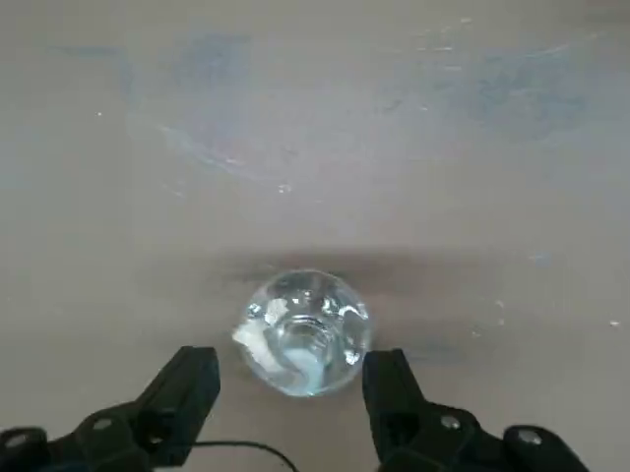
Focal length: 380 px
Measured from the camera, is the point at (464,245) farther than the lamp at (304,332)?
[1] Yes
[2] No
[1] Yes
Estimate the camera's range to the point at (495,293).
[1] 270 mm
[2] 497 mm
[1] 270 mm
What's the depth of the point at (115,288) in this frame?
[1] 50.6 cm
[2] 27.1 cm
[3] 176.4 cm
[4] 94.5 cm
[2] 27.1 cm
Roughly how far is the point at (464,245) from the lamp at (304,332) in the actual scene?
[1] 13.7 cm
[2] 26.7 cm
[1] 13.7 cm
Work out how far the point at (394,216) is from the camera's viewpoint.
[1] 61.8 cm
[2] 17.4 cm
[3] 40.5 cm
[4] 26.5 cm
[4] 26.5 cm
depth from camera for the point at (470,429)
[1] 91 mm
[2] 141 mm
[1] 91 mm
